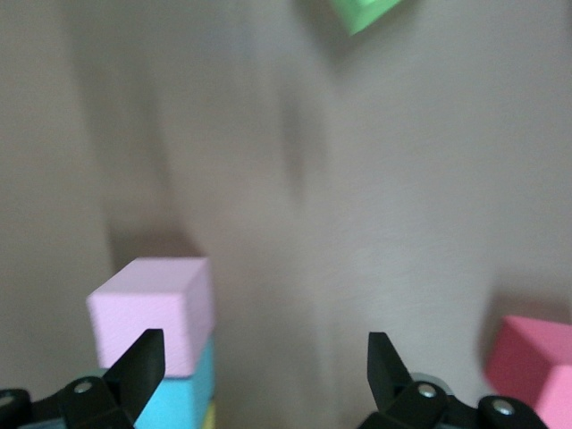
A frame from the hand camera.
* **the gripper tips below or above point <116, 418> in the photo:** above
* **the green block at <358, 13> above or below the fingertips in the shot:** above
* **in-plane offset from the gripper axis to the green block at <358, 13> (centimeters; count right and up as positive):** 5, 17
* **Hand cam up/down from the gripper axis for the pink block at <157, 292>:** up
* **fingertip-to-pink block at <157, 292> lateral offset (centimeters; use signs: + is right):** -7
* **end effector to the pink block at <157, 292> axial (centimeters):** 4
